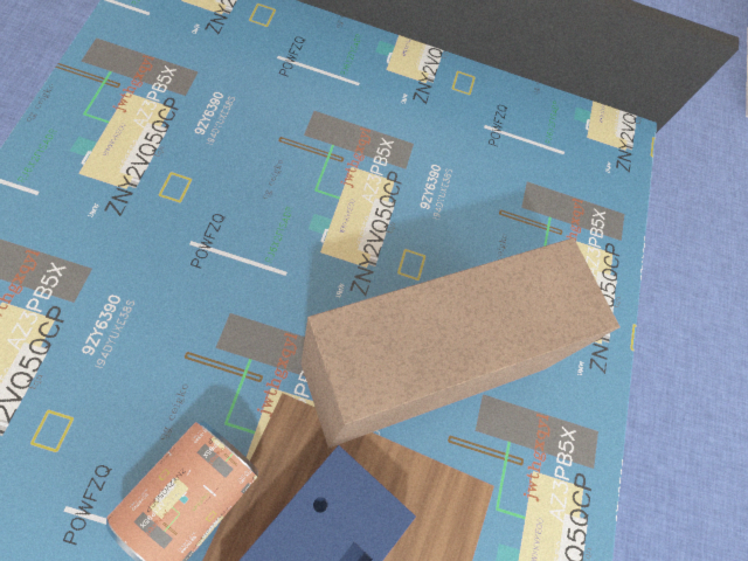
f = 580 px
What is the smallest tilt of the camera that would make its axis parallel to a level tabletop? 66 deg
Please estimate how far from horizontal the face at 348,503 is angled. 0 deg
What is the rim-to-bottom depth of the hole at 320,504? 1.4 cm
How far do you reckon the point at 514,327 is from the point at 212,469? 27.6 cm
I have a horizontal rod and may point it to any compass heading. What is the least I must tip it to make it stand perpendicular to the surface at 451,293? 90 deg
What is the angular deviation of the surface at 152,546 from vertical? 71 deg
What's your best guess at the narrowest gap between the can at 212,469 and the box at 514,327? 6.9 cm
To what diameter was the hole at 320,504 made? 1.3 cm
